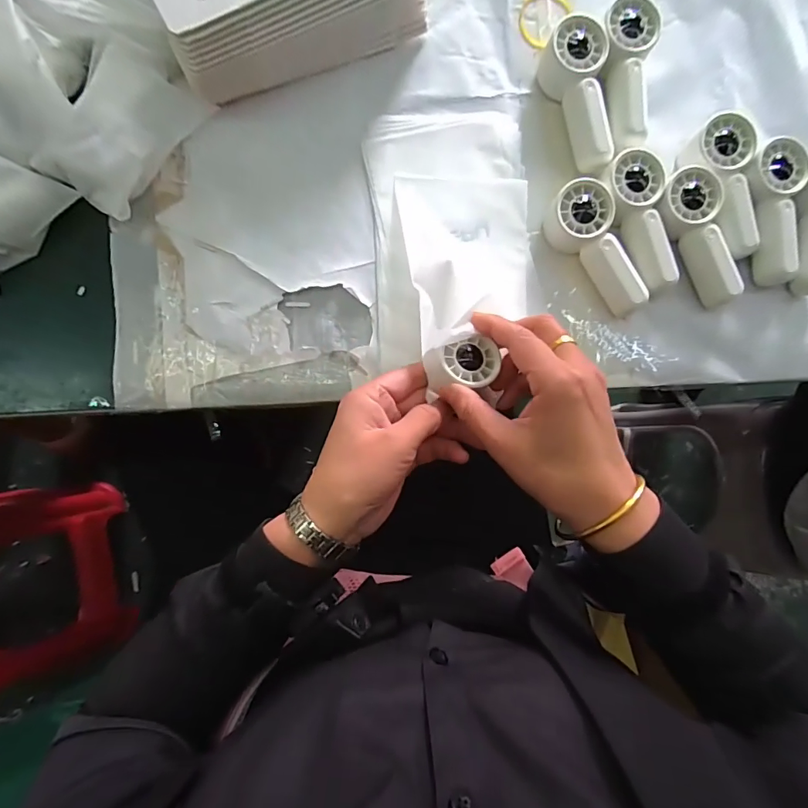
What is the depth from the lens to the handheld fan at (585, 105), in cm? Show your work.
Opposite edges: (573, 14), (580, 173)
Actual size across the view ≈ 13.1 cm
Apparent size = √((580 − 573)² + (173 − 14)²) = 159 px
Focal length ≈ 450 px
Distance from the camera = focal length × actual size ÷ apparent size = 450 × 13.1 ÷ 159 = 37.1 cm
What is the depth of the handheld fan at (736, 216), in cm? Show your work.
Opposite edges: (693, 137), (759, 245)
Actual size across the view ≈ 10.5 cm
Apparent size = √((759 − 693)² + (245 − 137)²) = 127 px
Distance from the camera = focal length × actual size ÷ apparent size = 450 × 10.5 ÷ 127 = 37.2 cm
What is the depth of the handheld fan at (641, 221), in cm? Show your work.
Opposite edges: (628, 148), (665, 288)
Actual size across the view ≈ 11.8 cm
Apparent size = √((665 − 628)² + (288 − 148)²) = 145 px
Distance from the camera = focal length × actual size ÷ apparent size = 450 × 11.8 ÷ 145 = 36.6 cm
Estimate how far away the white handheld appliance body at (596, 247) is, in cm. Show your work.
Opposite edges: (562, 187), (639, 306)
Actual size across the view ≈ 11.4 cm
Apparent size = √((639 − 562)² + (306 − 187)²) = 142 px
Distance from the camera = focal length × actual size ÷ apparent size = 450 × 11.4 ÷ 142 = 36.1 cm
